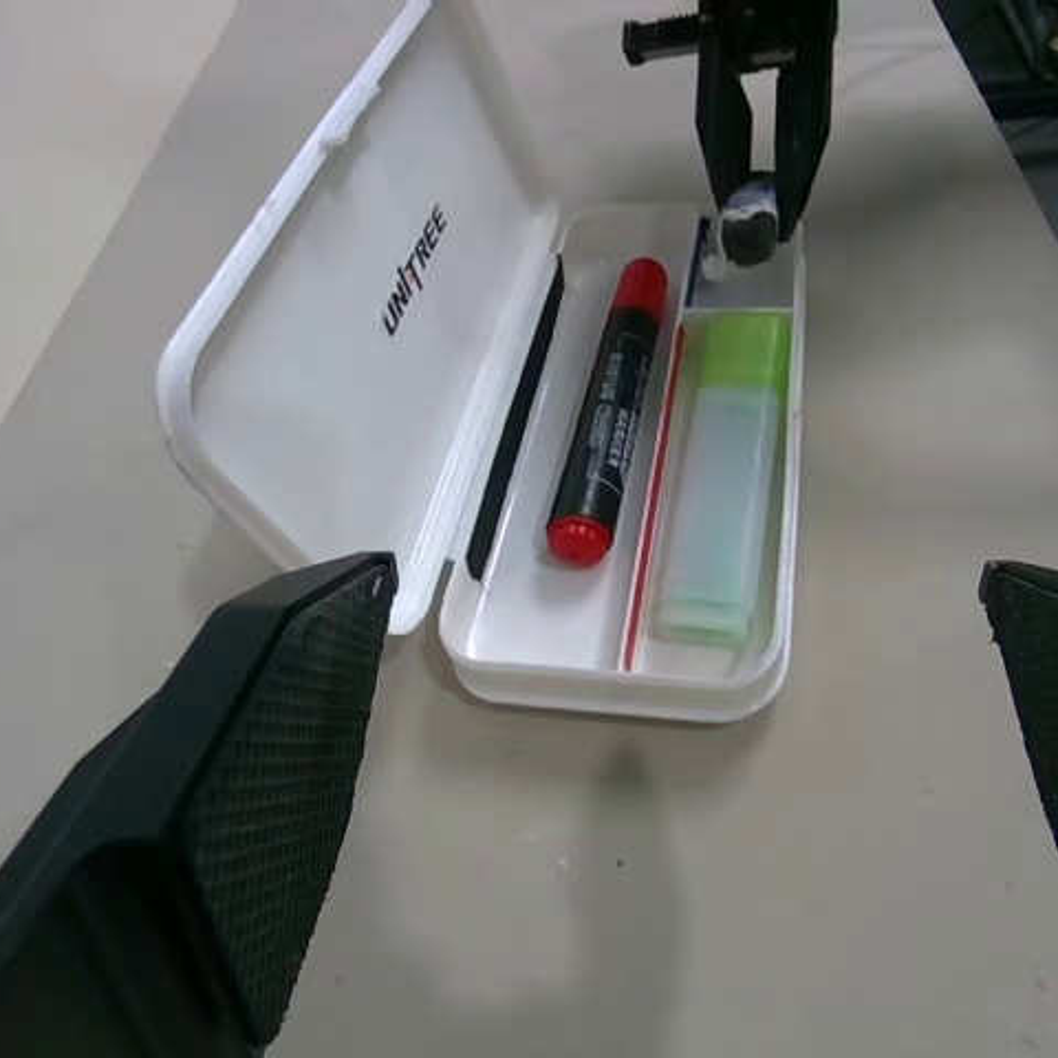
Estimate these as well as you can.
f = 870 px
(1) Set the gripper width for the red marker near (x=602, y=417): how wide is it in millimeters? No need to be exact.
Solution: 18mm.
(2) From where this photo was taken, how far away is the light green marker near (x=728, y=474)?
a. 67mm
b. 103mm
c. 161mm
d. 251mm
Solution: d
